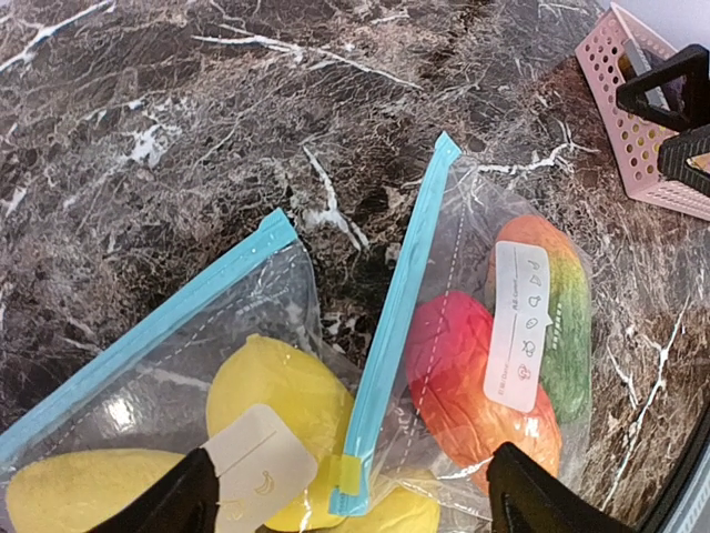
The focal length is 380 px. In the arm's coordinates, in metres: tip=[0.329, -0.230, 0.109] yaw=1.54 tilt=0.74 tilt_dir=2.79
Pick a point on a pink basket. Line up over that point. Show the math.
Pink basket: at (635, 138)
Going straight down, the gripper lands at: (325, 445)
Offset right in the image ~ 0.299 m
Offset up in the image ~ 0.216 m
Image right, in the arm's axes = (cos(yaw), sin(yaw)) = (cos(1.54), sin(1.54)) = (0.031, 1.000)
Image up, in the arm's axes = (-sin(yaw), cos(yaw)) = (-1.000, 0.031)
Move = offset right * image right + offset up * image up = 0.299 * (0.031, 1.000) + 0.216 * (-1.000, 0.031) = (-0.207, 0.306) m
New position = tip + move = (0.329, -0.230) + (-0.207, 0.306) = (0.122, 0.076) m
Length of the move = sqrt((-0.207)**2 + 0.306**2) = 0.369 m
Lined up before moving (within 0.02 m)? 0.369 >= 0.02, so no
